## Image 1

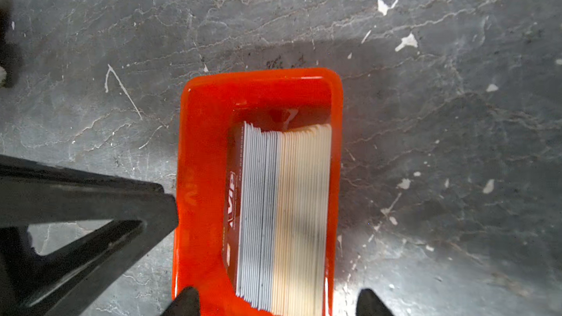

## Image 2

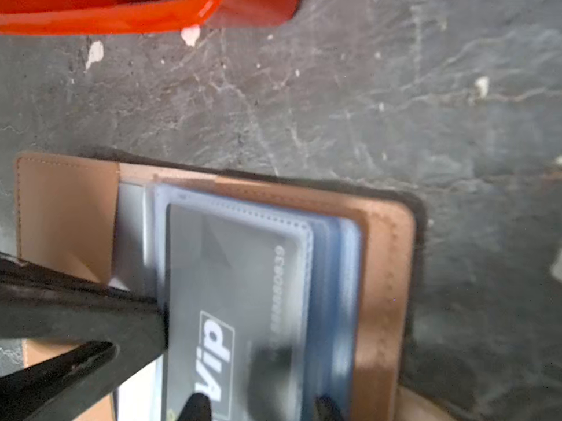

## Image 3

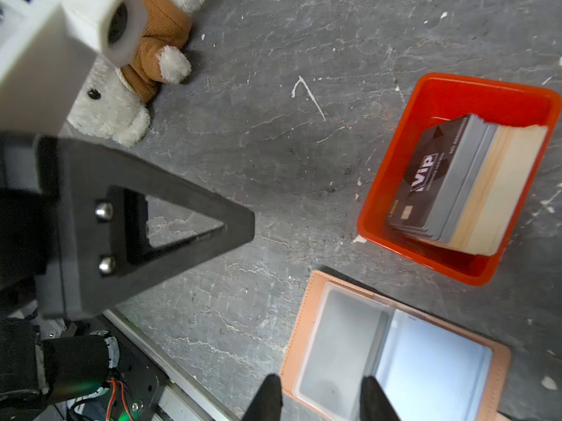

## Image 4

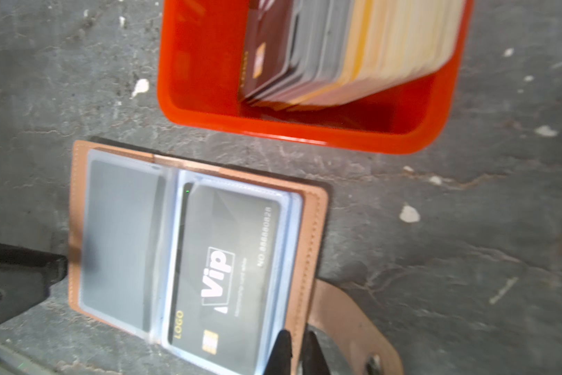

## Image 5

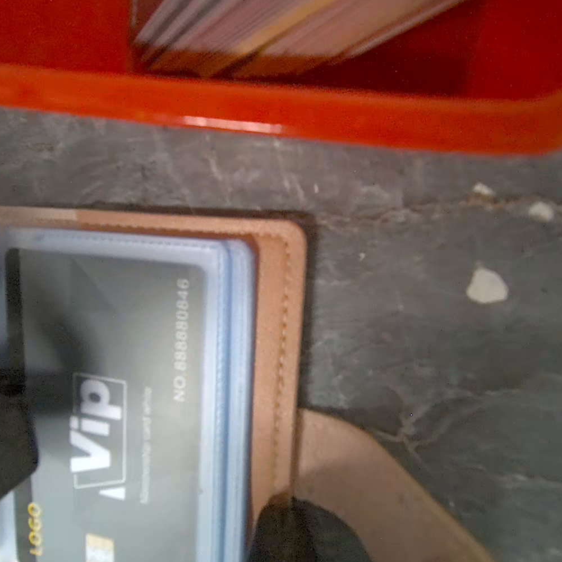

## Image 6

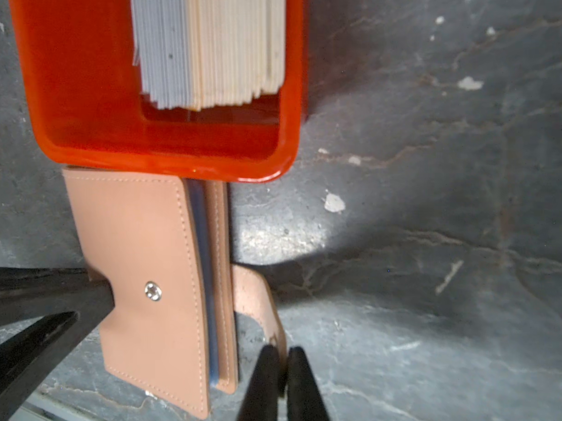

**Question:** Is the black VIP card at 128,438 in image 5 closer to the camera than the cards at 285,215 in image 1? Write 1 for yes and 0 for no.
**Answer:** 1

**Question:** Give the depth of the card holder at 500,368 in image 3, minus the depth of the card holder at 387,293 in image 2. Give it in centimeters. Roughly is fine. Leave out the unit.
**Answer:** 10

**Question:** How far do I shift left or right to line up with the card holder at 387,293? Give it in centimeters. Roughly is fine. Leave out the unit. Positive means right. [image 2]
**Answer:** 3

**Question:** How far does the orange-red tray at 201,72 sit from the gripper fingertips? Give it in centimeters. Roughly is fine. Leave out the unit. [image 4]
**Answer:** 11

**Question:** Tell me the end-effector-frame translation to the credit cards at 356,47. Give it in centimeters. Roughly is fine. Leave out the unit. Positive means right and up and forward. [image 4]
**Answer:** (2, 10, 2)

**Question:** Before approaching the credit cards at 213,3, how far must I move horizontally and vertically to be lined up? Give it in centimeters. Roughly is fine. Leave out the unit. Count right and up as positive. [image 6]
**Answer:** (-1, 9)

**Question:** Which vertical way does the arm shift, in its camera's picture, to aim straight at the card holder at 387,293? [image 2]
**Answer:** up

